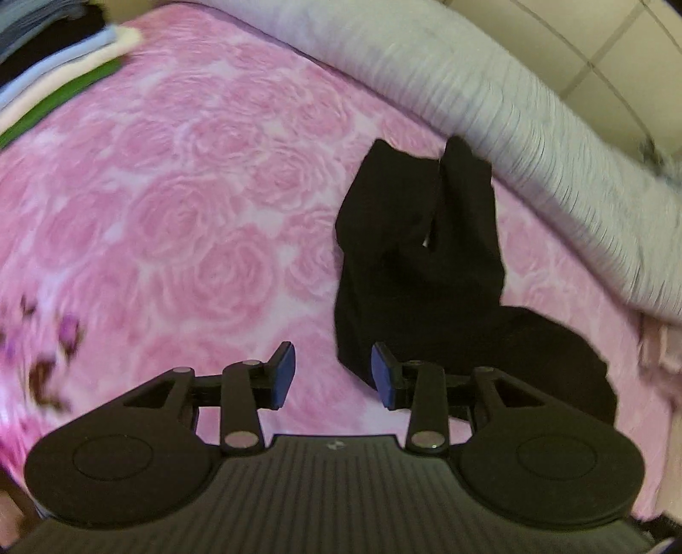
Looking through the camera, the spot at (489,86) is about 50.9 cm away.
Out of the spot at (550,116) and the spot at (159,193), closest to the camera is the spot at (159,193).
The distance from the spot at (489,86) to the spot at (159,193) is 62.2 cm.
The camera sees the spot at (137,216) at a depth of 32.9 cm.
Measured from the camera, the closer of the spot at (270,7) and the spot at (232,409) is the spot at (232,409).
